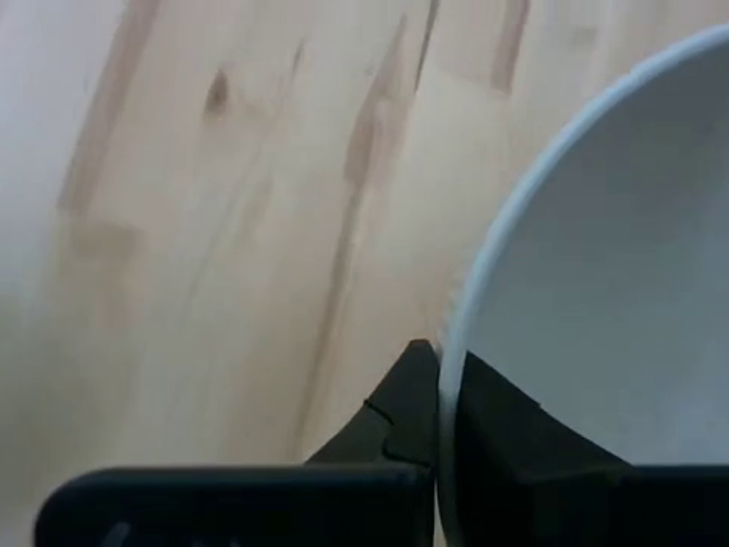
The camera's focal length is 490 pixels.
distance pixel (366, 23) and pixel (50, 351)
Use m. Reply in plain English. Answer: Pixel (50, 351) lies at a distance from pixel (366, 23) of about 0.215 metres.
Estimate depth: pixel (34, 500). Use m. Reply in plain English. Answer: The image puts pixel (34, 500) at a depth of 0.193 metres.
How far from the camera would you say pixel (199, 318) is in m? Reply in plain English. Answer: Relative to the camera, pixel (199, 318) sits at a depth of 0.218 metres.
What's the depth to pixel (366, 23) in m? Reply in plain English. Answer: The depth of pixel (366, 23) is 0.261 metres.
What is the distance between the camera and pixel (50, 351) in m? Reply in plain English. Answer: From where the picture was taken, pixel (50, 351) is about 0.204 metres away.
